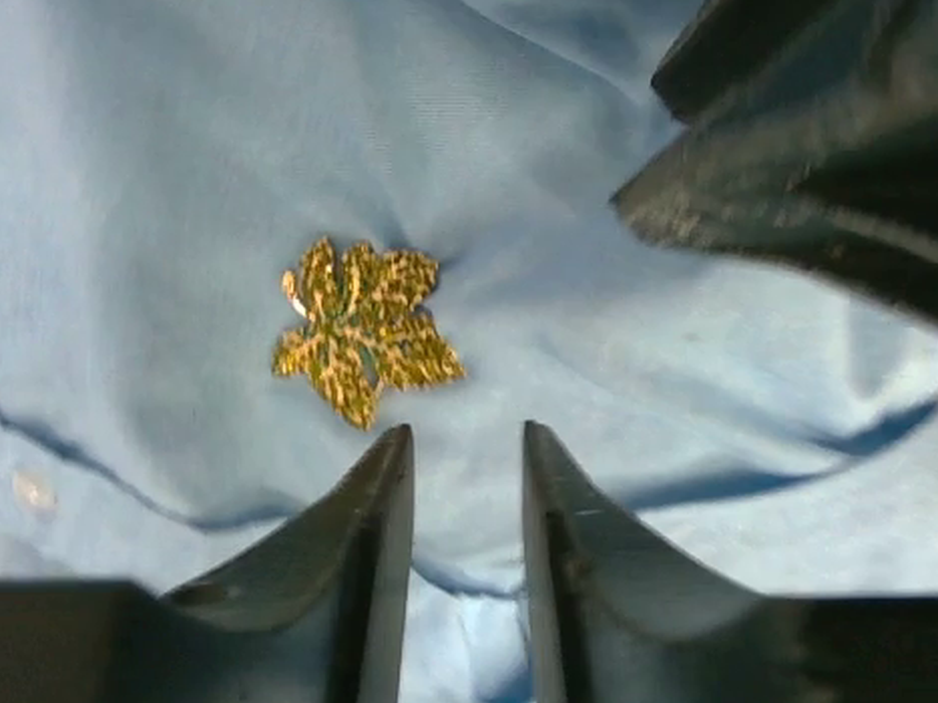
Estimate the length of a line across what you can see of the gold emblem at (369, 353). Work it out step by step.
True size ≈ 4.2 cm
Endpoints: (361, 428), (381, 254)
Size in pixels = √((381 − 361)² + (428 − 254)²) = 175 px
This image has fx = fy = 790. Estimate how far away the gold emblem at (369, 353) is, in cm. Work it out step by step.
Depth = focal length × true size / size in pixels = 790 × 4.2 / 175 = 19.0 cm
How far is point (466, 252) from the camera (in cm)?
17.2
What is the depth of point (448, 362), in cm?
18.0
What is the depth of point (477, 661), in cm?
20.3
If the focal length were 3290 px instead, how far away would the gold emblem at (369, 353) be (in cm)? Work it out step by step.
Depth = focal length × true size / size in pixels = 3290 × 4.2 / 175 = 79.0 cm
